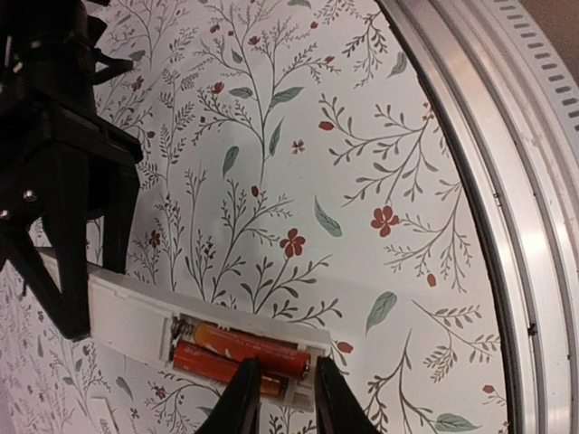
1. How far is the spot seen at (136, 316) located from the batteries seen at (240, 348), in cm? Leave out the unit.
4.3
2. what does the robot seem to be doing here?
putting in or taking out batteries
3. What's the z-distance of the spot seen at (136, 316) from the camera, in cm? Leave out the unit.
10.6
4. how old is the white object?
can't tell from the photo
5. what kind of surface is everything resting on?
it's a white surface with a floral print of red flowers and grey-green leaves.
